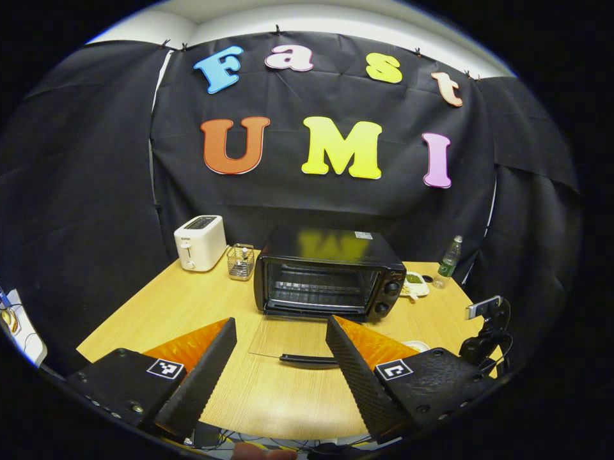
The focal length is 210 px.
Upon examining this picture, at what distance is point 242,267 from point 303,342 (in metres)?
0.32

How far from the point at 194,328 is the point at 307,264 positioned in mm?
313

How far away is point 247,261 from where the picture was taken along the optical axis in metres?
0.60

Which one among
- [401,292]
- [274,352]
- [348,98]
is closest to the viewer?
[274,352]

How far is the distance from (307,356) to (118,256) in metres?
0.84

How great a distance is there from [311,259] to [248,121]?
69.5cm

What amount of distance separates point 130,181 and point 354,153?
944 mm

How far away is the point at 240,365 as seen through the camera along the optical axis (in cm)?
29.8

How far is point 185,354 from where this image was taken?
75 mm

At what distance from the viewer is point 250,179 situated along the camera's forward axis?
788 millimetres

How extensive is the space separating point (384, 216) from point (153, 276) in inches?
44.02

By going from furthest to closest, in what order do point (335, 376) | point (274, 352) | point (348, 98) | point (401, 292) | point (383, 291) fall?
point (348, 98), point (401, 292), point (383, 291), point (274, 352), point (335, 376)

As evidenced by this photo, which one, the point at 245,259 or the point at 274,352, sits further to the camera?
the point at 245,259

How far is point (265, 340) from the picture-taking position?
36.9 cm

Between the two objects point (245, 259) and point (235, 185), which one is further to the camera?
point (235, 185)

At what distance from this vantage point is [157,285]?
47.2 cm

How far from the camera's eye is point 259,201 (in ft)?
2.67

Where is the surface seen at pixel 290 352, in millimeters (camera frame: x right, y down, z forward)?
(-28, 282, 345)

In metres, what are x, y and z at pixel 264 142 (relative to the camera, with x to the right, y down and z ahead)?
(-0.164, -0.406, 0.745)

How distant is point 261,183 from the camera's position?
0.80m

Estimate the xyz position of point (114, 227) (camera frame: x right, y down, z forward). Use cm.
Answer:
(-76.7, -1.7, 54.9)

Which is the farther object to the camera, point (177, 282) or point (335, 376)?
point (177, 282)

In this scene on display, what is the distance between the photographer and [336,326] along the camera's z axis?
0.414 ft
